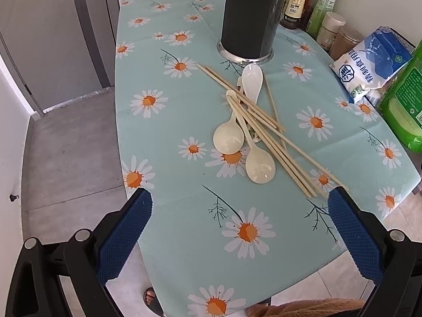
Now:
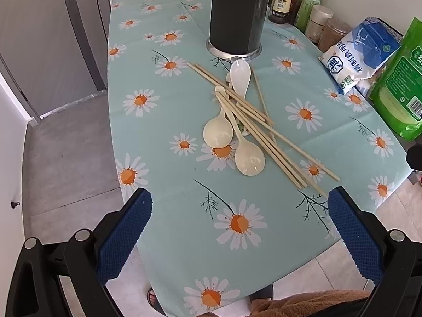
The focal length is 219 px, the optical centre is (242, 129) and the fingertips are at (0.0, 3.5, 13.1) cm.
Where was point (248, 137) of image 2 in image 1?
[259, 144]
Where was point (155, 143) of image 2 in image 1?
[163, 146]
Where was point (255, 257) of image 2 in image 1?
[262, 266]
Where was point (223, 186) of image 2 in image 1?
[232, 193]
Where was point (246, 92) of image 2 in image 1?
[257, 97]
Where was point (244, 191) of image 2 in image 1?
[254, 199]
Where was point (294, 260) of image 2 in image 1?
[300, 271]
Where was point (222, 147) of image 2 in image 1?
[232, 153]
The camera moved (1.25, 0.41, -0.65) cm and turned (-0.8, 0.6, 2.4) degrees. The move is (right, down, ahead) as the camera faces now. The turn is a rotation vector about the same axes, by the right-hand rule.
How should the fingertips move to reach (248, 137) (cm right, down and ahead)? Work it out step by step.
Same point in image 1: (259, 144)
Lens distortion: small
With the camera's turn undone = (259, 144) rotated by (0.8, -0.6, -2.4) degrees = (257, 140)
Parallax in x = 257 - 248 = 9 px, too small to triangulate
Depth ~ 32.1 cm
Right of the camera = (x - centre x) * depth / focal length = (248 - 242) * 32.1 / 219 = 0.9 cm
Down from the camera = (y - centre y) * depth / focal length = (137 - 129) * 32.1 / 219 = 1.2 cm
Offset = (right, down, depth) - fingertips = (0.9, 1.2, 32.1) - (0.0, 3.5, 13.1) = (0.9, -2.3, 19.0) cm
Between the fingers? no
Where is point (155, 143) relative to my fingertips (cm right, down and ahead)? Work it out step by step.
Same point in image 1: (163, 146)
Lens distortion: small
With the camera's turn undone = (163, 146) rotated by (0.8, -0.6, -2.4) degrees = (161, 146)
Parallax in x = 161 - 155 = 6 px, too small to triangulate
Depth ~ 29.5 cm
Right of the camera ~ -12.4 cm
Down from the camera ~ 2.1 cm
Offset = (right, down, depth) - fingertips = (-12.4, 2.1, 29.5) - (0.0, 3.5, 13.1) = (-12.4, -1.4, 16.4) cm
Between the fingers? no
